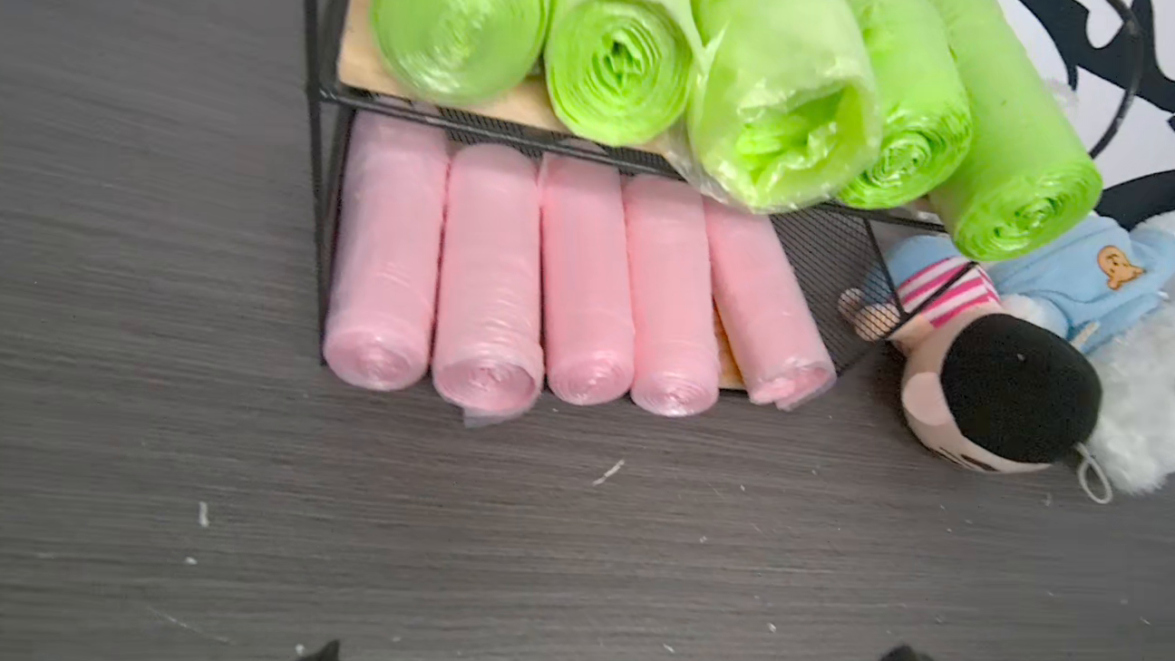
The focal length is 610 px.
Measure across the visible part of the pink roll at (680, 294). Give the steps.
Real span: about 4.6 cm
Edges: (632, 296), (711, 293)
Span in pixels = sqrt((711 - 632)^2 + (296 - 293)^2) = 79 px
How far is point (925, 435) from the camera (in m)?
0.383
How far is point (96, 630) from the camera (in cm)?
22.4
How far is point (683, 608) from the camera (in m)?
0.306
